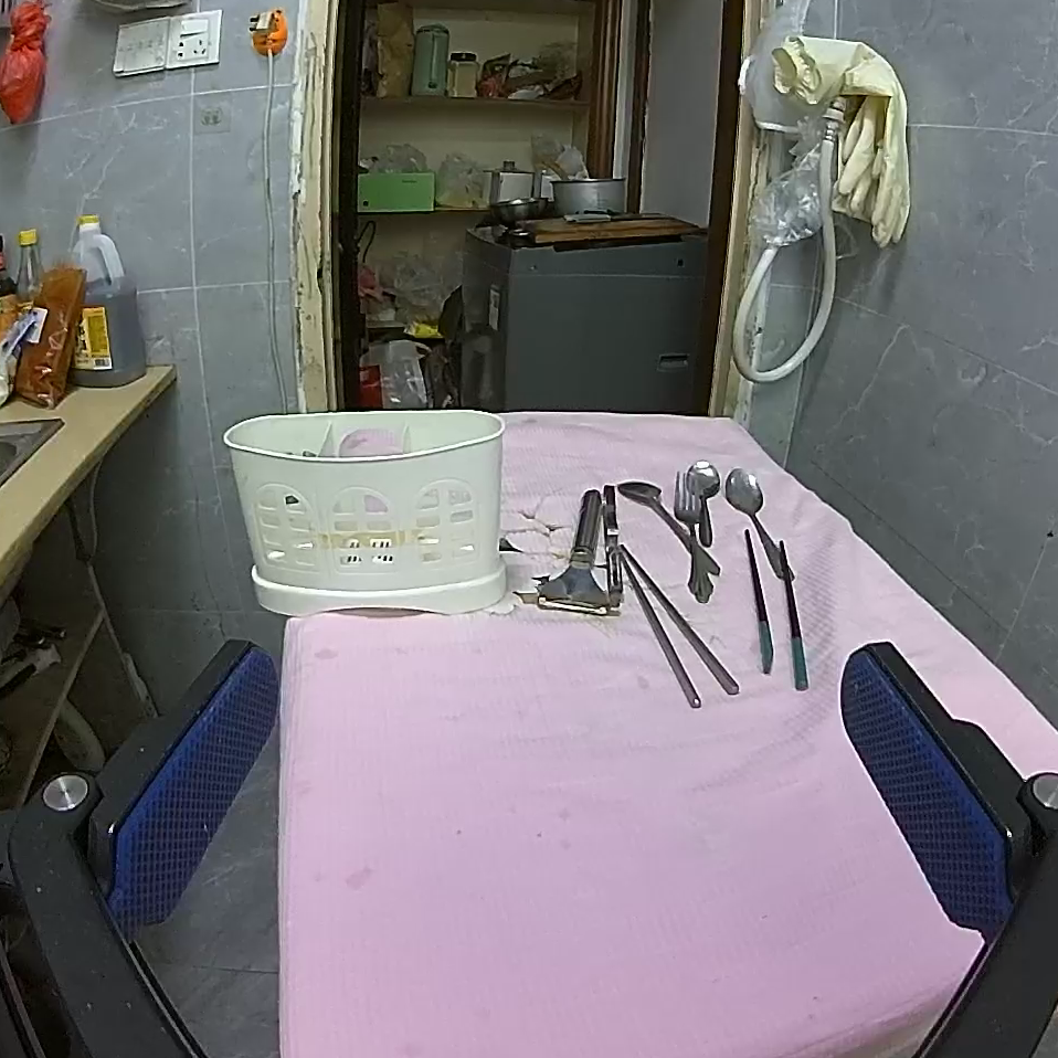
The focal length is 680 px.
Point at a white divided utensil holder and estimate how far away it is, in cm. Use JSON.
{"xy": [359, 509], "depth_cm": 41.4}
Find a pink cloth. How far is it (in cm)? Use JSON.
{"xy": [556, 892], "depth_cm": 26.5}
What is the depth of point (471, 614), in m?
0.462
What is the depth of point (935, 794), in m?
0.072
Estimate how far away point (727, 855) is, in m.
0.286
